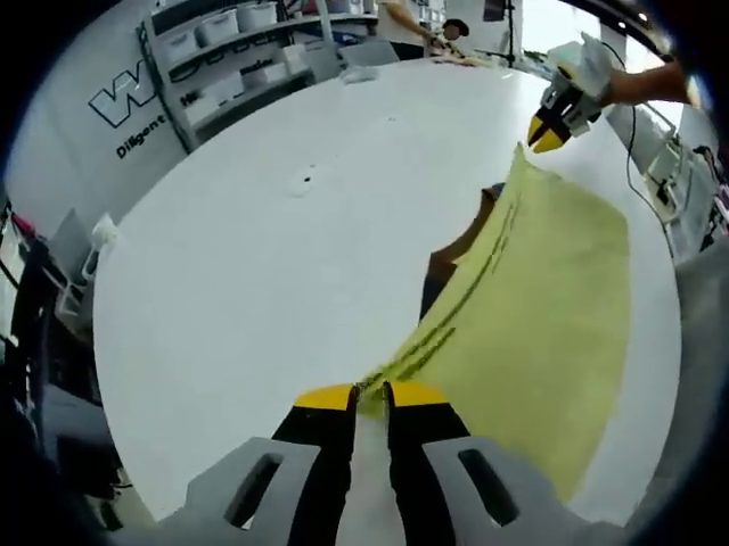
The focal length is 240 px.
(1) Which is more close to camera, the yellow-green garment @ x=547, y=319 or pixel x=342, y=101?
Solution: The yellow-green garment @ x=547, y=319
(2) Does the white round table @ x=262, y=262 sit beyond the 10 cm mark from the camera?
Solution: Yes
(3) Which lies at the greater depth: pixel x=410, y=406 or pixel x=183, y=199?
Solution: Pixel x=183, y=199
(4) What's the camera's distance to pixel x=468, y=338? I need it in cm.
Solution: Approximately 15.8 cm
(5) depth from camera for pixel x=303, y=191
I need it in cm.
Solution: Approximately 29.1 cm
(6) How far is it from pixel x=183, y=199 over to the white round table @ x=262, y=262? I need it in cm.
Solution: Approximately 31.9 cm
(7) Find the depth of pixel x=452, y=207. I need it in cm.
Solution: Approximately 24.0 cm
